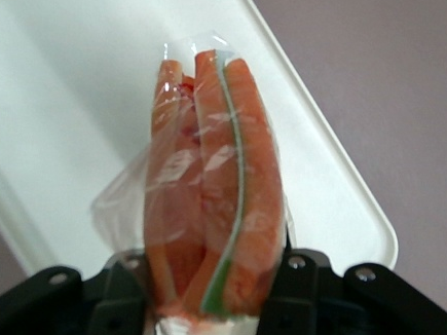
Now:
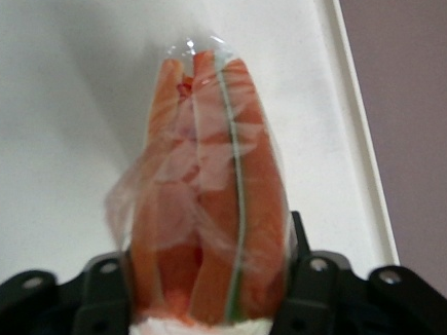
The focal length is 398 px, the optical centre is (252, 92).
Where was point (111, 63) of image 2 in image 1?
[139, 109]
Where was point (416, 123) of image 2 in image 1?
[354, 89]
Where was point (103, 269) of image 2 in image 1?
on the gripper
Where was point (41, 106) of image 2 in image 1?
[105, 147]
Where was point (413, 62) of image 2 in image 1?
[337, 48]
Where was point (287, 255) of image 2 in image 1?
on the gripper
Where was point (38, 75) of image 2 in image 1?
[98, 129]
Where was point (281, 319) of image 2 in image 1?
on the gripper
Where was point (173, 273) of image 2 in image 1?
moved
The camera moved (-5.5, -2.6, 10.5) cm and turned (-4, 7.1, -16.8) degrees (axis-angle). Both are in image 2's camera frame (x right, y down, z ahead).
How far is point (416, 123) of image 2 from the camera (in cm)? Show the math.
In image 1: (354, 89)
Lens distortion: small
Without the rotation = (354, 89) rotated by (4, -7.1, 16.8) degrees = (304, 84)
Shift in x = 304 - 416 = -112 px
Pixels from centre = 304 - 252 = 52 px
Depth = (focal length × move right - pixels from centre × move ahead) / shift = (398 × (-5.5) - 52 × 10.5) / (-112) = (-2189 - 546) / (-112) = -2735 / (-112) = 24.4 cm
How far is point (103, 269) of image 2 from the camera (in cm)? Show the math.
In image 1: it moves with the camera, so can't triangulate
Estimated depth ≈ 10.4 cm
